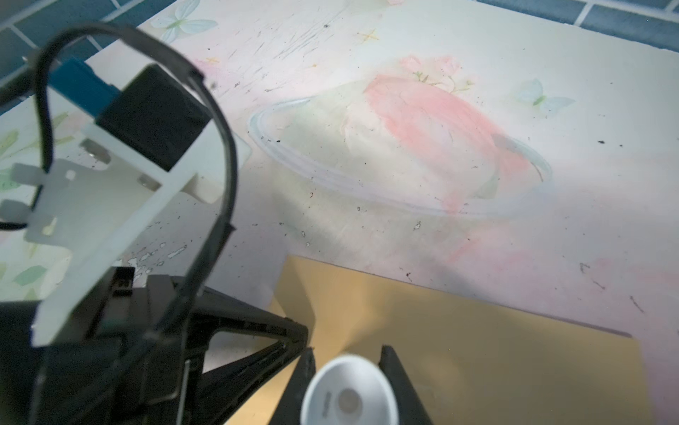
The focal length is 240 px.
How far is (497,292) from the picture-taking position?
0.16 metres

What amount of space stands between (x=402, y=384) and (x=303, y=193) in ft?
0.52

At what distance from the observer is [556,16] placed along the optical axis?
0.29 meters

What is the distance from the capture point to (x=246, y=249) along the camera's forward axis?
0.624ft

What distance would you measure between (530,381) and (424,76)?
0.837 feet

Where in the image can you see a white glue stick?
[349, 397]

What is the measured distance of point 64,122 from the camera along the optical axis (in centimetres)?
28.6

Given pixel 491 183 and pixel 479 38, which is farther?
pixel 479 38

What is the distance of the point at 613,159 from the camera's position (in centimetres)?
18.8

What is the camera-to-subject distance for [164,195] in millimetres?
87

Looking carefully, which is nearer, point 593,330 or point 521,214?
point 593,330

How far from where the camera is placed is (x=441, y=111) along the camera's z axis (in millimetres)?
227

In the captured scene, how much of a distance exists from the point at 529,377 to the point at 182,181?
199mm

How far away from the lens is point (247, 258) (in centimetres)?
18.7

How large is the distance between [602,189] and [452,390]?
0.587 feet

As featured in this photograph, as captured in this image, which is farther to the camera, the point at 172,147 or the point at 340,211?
the point at 340,211

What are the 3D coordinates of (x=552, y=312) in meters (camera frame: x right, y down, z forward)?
(0.130, 0.052, 0.150)

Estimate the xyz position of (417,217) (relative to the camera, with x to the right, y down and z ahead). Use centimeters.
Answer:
(5.6, -0.4, 18.6)
